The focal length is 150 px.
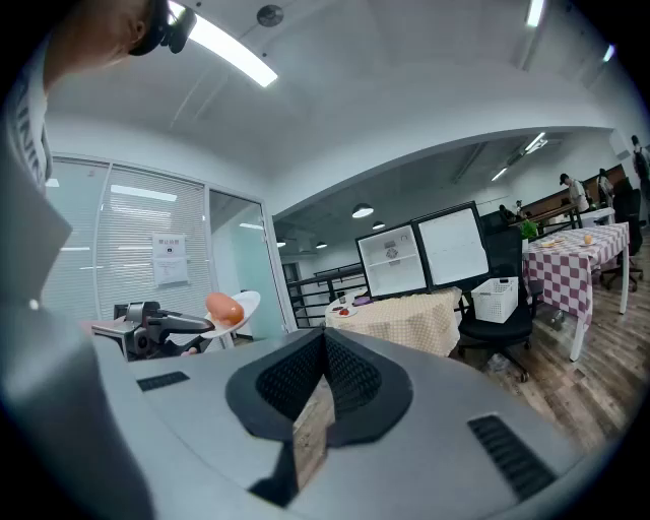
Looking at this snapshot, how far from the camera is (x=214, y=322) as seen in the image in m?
0.214

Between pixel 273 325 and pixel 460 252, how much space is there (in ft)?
7.493

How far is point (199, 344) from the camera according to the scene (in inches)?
7.24

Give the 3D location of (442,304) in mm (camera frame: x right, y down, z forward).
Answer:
(584, 236, 649)

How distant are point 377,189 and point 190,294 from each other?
389.0 cm

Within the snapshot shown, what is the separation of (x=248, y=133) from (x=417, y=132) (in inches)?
99.24

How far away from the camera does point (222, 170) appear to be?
1.702 meters

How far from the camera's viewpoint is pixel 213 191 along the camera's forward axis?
1.572 m

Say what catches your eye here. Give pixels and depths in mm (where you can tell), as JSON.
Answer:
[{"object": "carried plate", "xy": [241, 303]}, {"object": "fridge", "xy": [391, 259], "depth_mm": 1102}]

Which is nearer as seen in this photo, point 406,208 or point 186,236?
point 186,236

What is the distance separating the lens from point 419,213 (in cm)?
374.8

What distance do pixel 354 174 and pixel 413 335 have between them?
176.8 cm

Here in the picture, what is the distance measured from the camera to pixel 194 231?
1.240m

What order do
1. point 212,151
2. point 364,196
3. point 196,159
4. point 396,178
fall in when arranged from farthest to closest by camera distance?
point 364,196 → point 396,178 → point 212,151 → point 196,159

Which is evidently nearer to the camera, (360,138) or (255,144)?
(360,138)

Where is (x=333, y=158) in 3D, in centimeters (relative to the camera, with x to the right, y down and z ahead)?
(9.6, -131.5, 184.3)

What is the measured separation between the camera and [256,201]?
2105 mm

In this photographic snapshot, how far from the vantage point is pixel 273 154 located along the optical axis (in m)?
2.330
